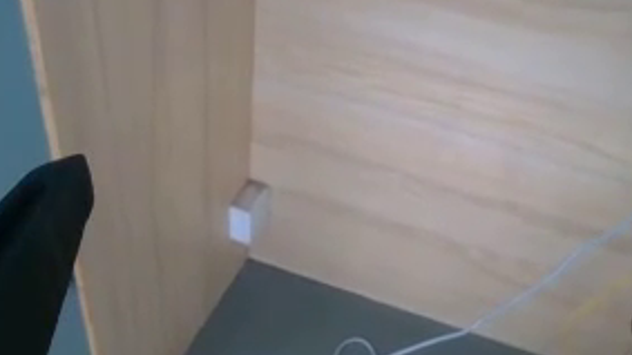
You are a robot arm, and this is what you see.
Quick one: depth of pixel (505, 251), in cm? 118.2 cm
Pixel (130, 157) — depth, in cm? 87.1 cm
How far away does pixel (121, 152) sit from the point where this was shot, in cm? 84.8 cm
Pixel (146, 206) is less than 40 cm from camera, true? (yes/no) no
Is pixel (539, 157) at less than 70 cm from the camera? (yes/no) no
Quick check: how far is pixel (539, 157) from pixel (260, 349), in cm? 57.1 cm
